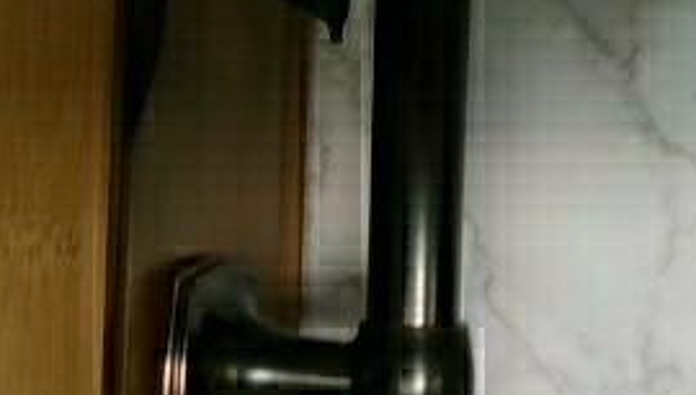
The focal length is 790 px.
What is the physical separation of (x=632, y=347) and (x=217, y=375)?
133 mm

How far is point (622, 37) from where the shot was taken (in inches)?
9.52

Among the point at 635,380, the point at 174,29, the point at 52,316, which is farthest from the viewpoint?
the point at 635,380

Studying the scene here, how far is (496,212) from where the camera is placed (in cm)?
24.8

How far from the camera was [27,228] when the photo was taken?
0.468 ft

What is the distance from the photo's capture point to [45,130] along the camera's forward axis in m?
0.14

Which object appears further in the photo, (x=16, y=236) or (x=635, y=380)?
(x=635, y=380)

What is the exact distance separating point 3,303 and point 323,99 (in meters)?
0.14

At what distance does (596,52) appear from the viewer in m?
0.24

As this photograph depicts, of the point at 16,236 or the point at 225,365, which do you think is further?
the point at 225,365

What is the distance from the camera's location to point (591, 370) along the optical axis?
241mm

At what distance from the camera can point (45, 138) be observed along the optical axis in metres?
0.14

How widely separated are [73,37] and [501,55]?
145 millimetres

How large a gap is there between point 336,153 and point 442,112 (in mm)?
91

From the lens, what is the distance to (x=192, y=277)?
0.558ft

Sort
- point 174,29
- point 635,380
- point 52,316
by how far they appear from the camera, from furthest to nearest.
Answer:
point 635,380, point 174,29, point 52,316

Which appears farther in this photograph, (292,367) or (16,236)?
(292,367)

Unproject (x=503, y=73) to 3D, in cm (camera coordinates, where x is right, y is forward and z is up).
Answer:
(4.9, 24.9, 3.9)

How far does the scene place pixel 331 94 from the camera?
26.1 cm

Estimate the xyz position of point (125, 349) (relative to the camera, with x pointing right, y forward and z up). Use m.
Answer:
(-0.041, 0.147, -0.028)

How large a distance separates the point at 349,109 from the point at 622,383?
0.12 metres

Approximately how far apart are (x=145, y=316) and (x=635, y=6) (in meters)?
0.17

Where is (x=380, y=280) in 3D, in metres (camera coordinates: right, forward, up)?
(0.007, 0.172, -0.018)
